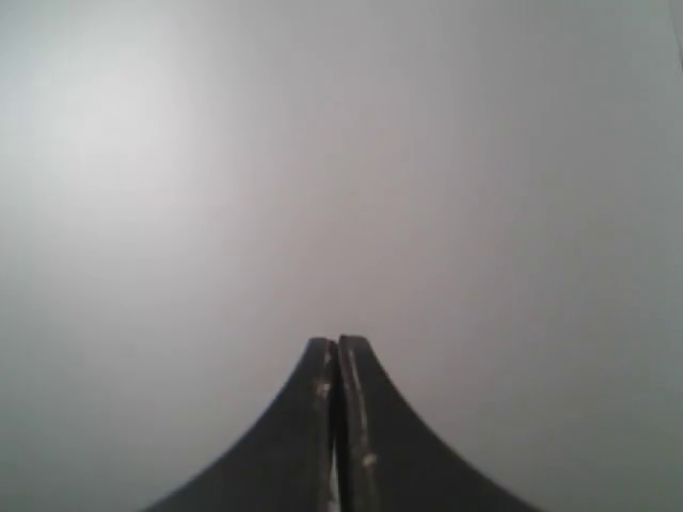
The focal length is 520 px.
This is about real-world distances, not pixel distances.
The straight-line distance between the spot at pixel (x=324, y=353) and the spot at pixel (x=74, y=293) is 32cm.
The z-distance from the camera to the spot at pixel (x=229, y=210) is 38cm.
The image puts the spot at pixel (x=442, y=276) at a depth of 38cm.
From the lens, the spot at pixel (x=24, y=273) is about 38cm away.
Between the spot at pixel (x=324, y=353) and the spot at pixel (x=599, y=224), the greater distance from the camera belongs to the spot at pixel (x=599, y=224).
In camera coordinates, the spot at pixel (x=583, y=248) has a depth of 38cm.
